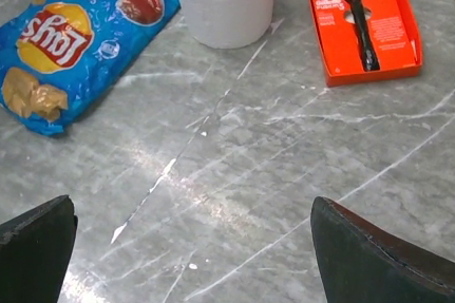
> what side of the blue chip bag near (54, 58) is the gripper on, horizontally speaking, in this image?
right
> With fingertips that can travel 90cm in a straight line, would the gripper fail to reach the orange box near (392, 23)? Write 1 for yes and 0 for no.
0
